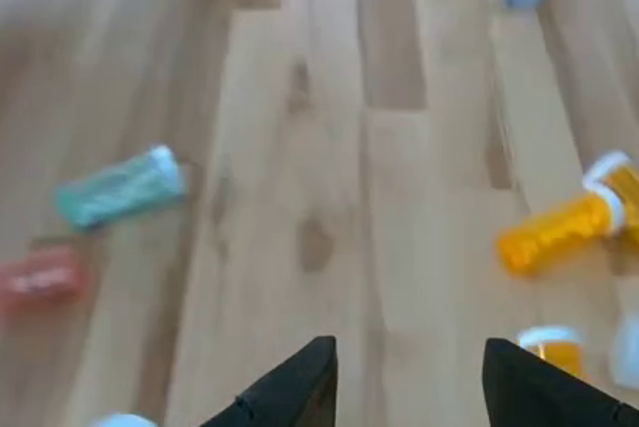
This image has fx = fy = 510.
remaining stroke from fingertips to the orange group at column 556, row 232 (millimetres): 156
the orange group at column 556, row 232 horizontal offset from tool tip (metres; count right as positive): 0.084
